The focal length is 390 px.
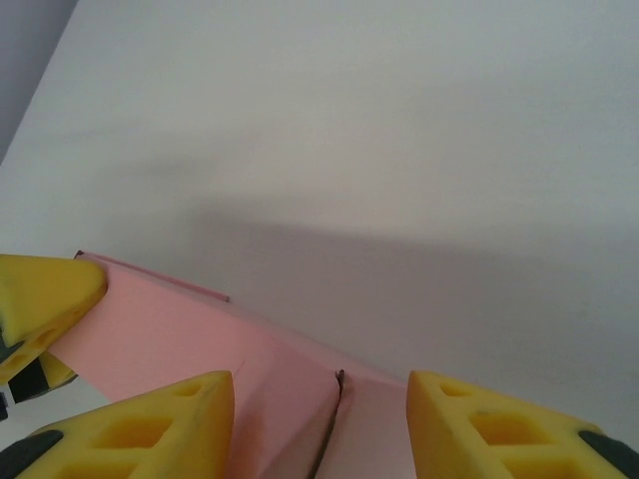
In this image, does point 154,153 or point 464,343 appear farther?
point 154,153

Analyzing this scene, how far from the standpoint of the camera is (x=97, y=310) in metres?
0.164

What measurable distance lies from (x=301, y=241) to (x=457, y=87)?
0.430 feet

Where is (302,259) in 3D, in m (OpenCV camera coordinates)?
(-0.012, 0.013, 0.240)

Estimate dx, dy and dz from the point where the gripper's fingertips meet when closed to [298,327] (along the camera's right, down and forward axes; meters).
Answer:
(-0.015, 0.016, 0.132)

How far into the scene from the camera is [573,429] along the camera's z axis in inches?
2.54

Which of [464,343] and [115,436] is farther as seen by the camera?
[464,343]

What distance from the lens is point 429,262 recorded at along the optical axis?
0.201m

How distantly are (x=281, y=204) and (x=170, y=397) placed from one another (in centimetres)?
19.5

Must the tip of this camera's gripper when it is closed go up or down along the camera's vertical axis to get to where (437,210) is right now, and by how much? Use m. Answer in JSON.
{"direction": "up", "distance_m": 0.051}

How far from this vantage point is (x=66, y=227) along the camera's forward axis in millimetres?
391

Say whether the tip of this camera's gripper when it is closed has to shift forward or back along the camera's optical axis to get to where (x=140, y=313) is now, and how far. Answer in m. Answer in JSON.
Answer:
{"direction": "forward", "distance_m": 0.060}

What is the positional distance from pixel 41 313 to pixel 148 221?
0.194 meters

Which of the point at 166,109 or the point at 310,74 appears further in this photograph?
the point at 166,109

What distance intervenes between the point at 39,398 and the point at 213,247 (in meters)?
0.205

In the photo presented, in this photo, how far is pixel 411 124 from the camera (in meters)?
0.235

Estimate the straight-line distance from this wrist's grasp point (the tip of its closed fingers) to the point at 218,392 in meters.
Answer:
0.026

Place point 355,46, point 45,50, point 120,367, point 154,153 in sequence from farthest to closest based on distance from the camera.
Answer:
1. point 45,50
2. point 154,153
3. point 355,46
4. point 120,367

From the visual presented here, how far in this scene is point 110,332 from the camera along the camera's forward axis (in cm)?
15.5

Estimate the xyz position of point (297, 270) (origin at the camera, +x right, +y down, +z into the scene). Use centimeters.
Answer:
(-1.5, 2.0, 23.9)

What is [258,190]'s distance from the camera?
0.278 m

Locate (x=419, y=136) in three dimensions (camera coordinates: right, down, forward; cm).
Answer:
(5.8, -6.0, 22.9)

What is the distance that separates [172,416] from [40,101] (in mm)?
640

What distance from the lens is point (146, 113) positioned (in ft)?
1.280

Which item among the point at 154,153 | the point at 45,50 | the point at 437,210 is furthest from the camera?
the point at 45,50

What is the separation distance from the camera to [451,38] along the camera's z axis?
0.792 ft
